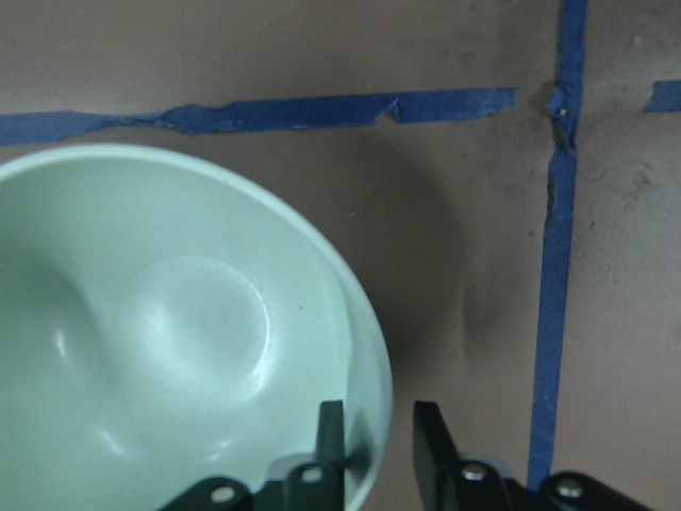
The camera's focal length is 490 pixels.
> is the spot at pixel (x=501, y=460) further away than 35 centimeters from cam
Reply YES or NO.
NO.
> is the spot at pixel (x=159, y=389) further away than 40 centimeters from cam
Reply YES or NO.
NO.
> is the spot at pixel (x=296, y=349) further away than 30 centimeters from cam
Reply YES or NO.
NO.
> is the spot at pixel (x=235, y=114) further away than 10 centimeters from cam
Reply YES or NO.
YES.
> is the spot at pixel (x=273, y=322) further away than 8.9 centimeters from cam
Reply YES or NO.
YES.
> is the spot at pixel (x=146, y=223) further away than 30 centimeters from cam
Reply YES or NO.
NO.
